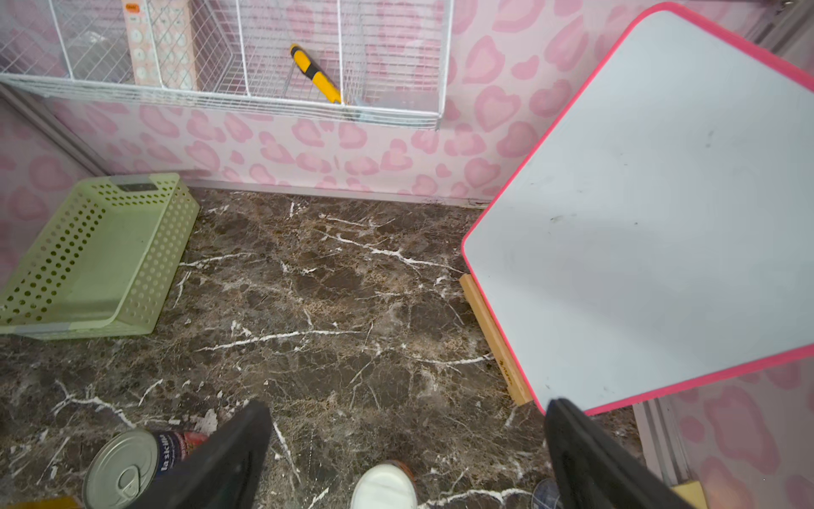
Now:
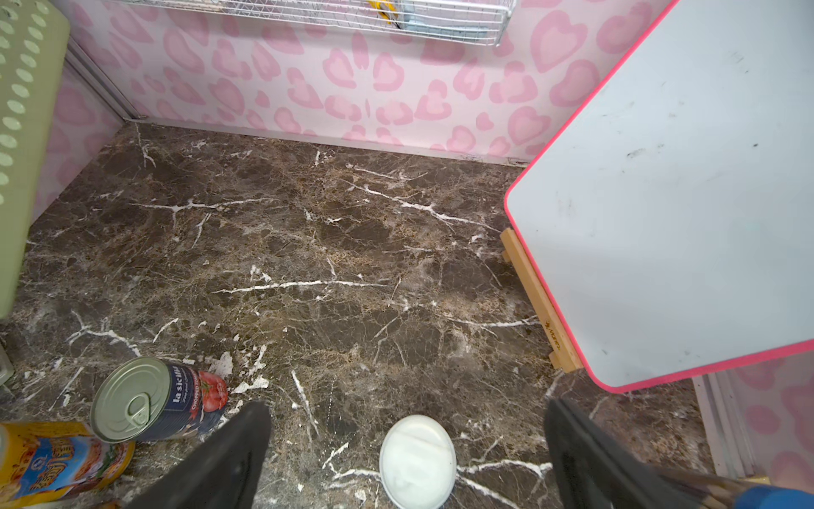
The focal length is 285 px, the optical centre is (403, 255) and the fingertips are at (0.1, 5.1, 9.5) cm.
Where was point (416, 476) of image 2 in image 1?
out of view
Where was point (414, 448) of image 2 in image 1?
[380, 495]
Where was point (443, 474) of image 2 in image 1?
out of view
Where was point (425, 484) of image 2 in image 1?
out of view
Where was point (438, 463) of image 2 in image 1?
[402, 506]
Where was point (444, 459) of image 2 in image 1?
[406, 504]
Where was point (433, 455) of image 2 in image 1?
[398, 500]
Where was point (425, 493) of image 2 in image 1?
out of view
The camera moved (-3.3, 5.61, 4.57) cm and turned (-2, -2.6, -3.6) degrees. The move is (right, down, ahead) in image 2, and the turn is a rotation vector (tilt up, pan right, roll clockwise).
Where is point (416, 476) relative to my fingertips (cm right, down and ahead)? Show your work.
Same point in image 1: out of view, so can't triangulate
Depth ≈ 23.9 cm
Right of the camera ≈ 1.1 cm
Down from the camera ≈ 17.3 cm
From the fingertips = (right, down, depth) − fingertips = (1.1, 17.3, 23.9) − (0.1, 5.1, 9.5) = (1.0, 12.2, 14.4) cm
If I closed now, would that point be between the fingertips? no
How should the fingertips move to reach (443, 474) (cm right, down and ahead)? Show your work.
Same point in image 1: out of view, so can't triangulate
Depth ≈ 23.9 cm
Right of the camera ≈ 3.3 cm
Down from the camera ≈ 17.1 cm
From the fingertips = (right, down, depth) − fingertips = (3.3, 17.1, 23.9) − (0.1, 5.1, 9.5) = (3.2, 12.0, 14.4) cm
If I closed now, would that point be between the fingertips? no
